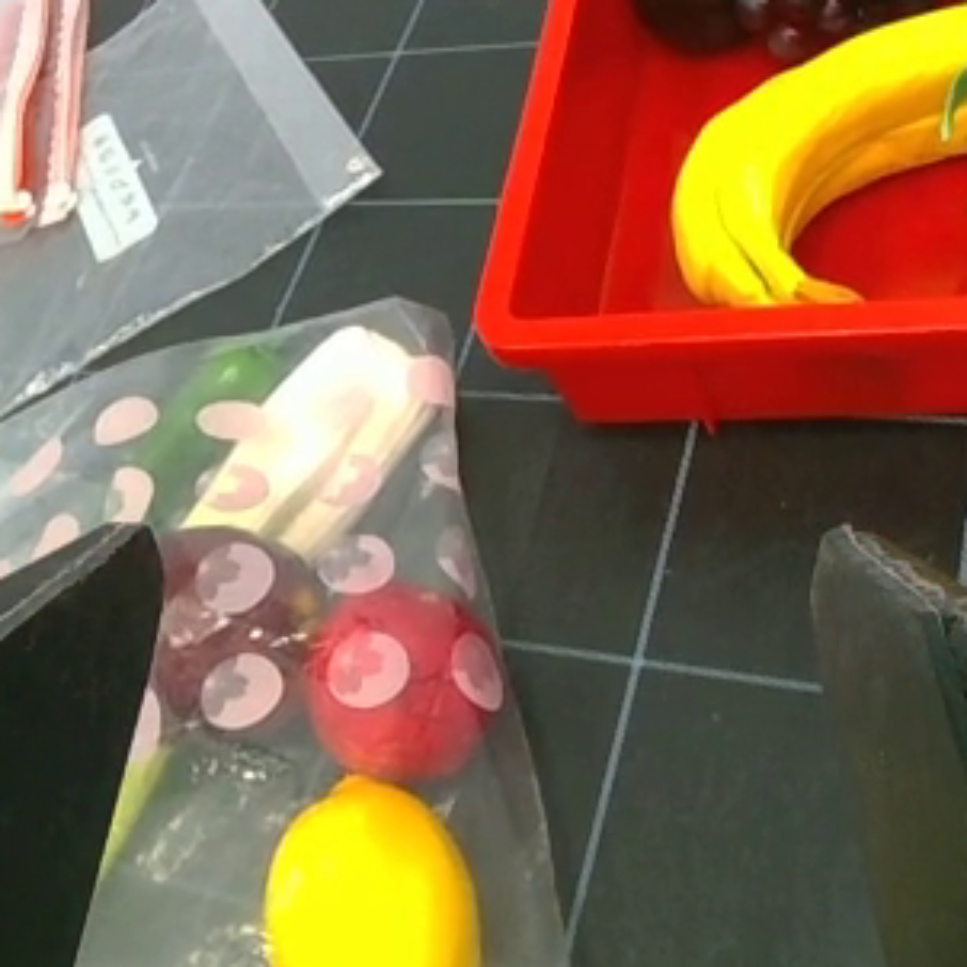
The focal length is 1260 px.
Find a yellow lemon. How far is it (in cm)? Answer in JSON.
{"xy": [373, 923], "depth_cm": 35.6}
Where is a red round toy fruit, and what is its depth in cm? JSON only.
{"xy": [408, 674], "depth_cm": 39.1}
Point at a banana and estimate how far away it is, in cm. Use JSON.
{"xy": [856, 116], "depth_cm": 46.3}
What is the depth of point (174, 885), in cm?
44.9
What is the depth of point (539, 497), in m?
0.490
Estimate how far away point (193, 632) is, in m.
0.404
